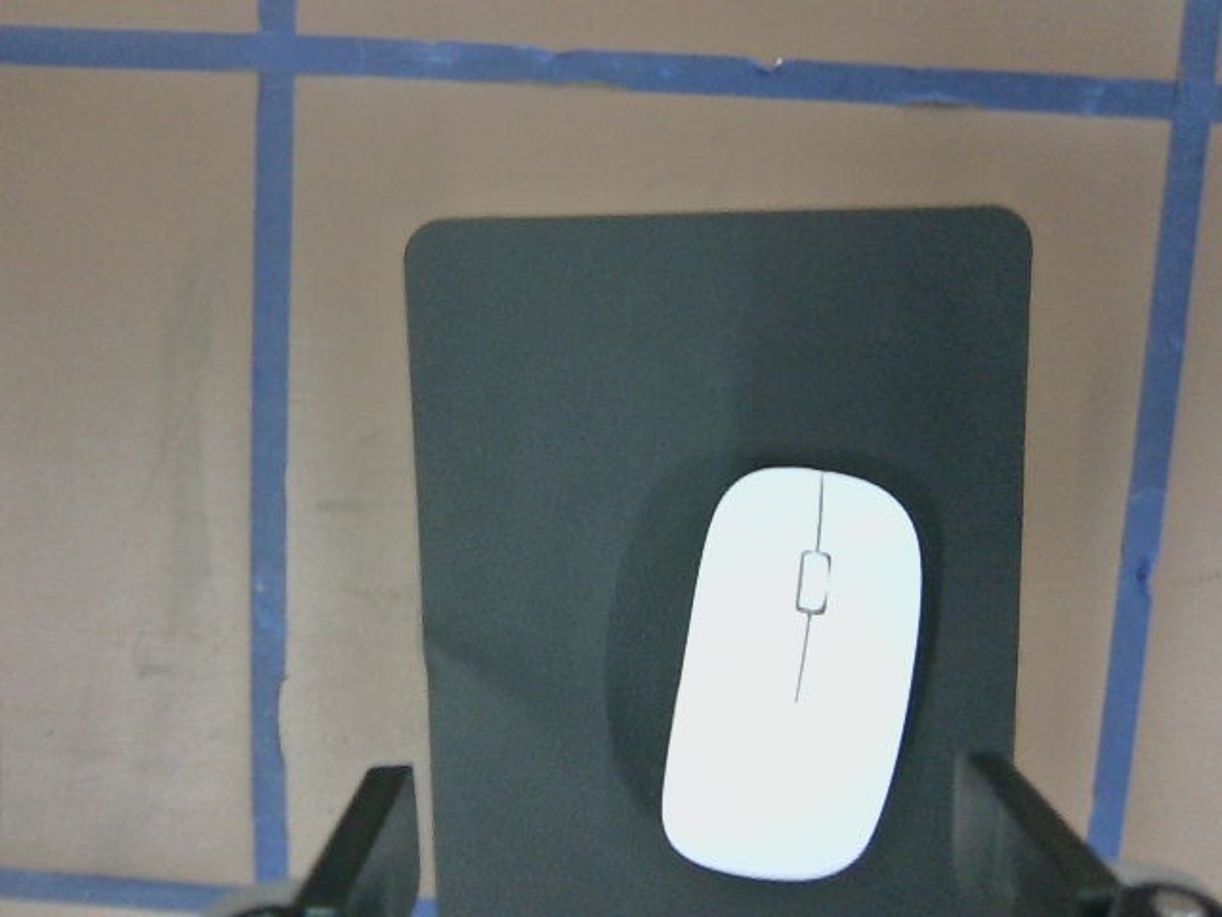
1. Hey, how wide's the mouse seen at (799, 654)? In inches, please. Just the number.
2.5
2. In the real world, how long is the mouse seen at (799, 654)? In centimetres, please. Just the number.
12.0
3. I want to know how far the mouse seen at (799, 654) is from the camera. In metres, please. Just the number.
0.250
